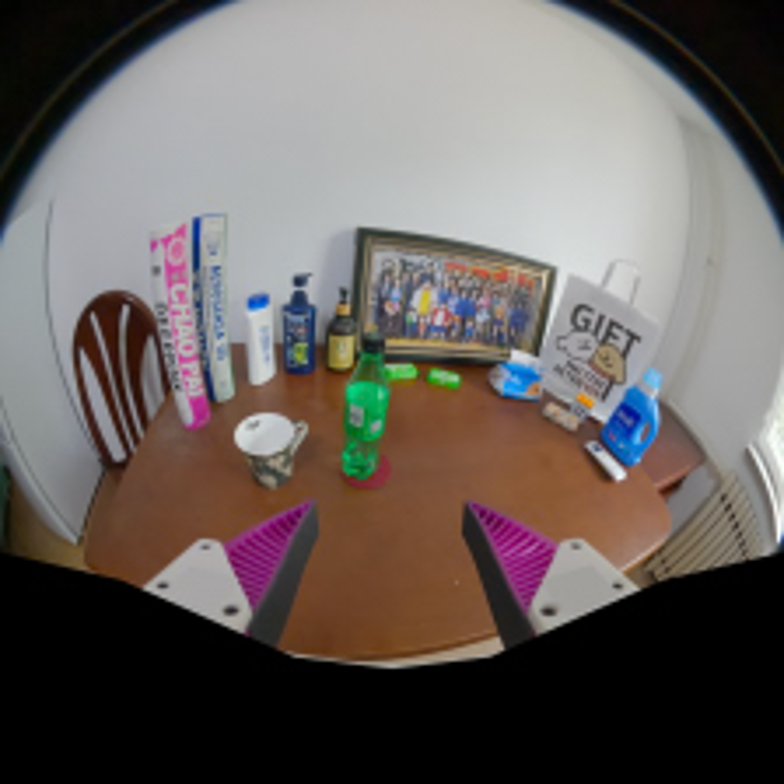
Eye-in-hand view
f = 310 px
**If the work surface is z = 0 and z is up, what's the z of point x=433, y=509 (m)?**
0.000 m

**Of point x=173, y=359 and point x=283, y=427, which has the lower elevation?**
point x=283, y=427

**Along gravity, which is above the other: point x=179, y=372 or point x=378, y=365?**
point x=378, y=365

